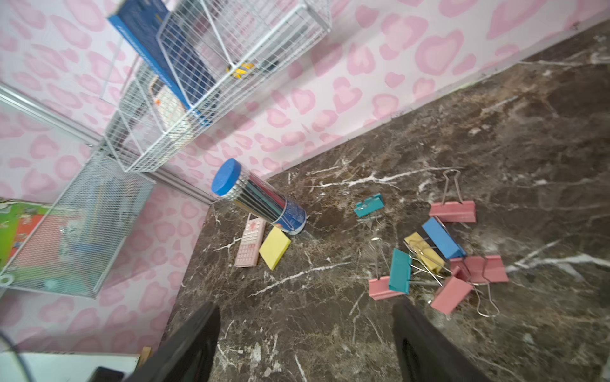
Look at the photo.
Measured from the camera, the loose clips near 442,237 are 28 centimetres away.
A straight line from the table near 528,132 to the loose clips near 442,237 would be 18 centimetres long.
By my estimate, the spot at 341,99 is 48 centimetres from the camera.
The distance of the spot at 322,357 from the spot at 341,99 is about 46 centimetres.
